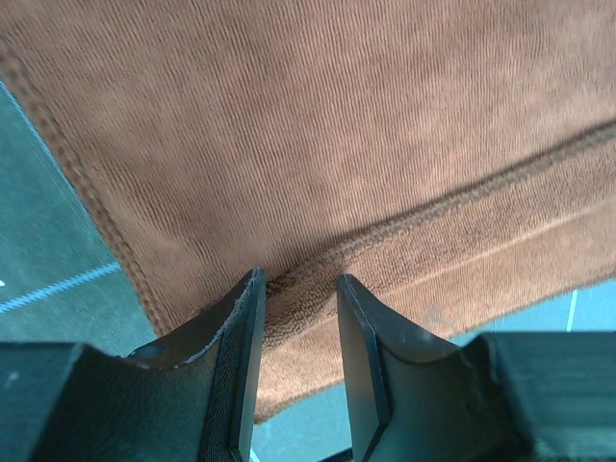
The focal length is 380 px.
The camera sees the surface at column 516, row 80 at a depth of 5 in.
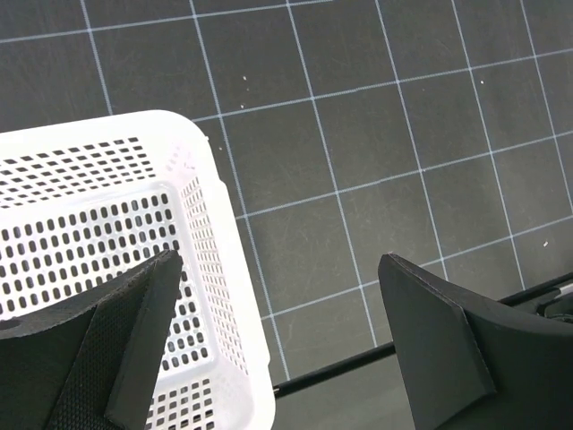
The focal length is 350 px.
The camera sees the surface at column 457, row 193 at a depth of 17 in.
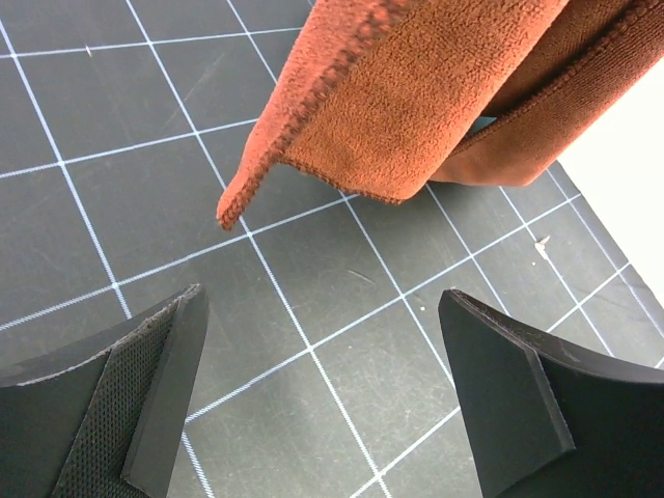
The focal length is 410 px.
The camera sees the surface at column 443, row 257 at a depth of 16 in.
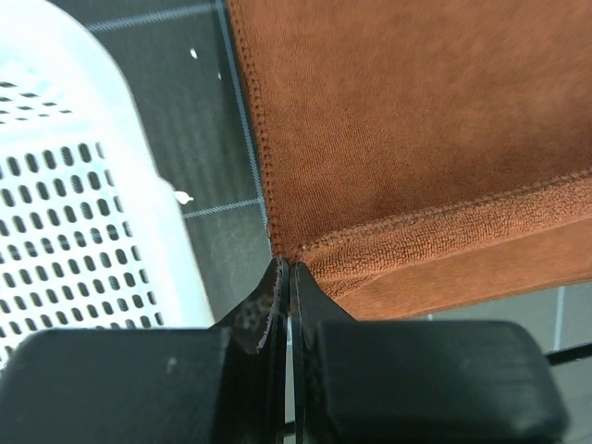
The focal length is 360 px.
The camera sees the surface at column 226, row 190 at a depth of 9 in.
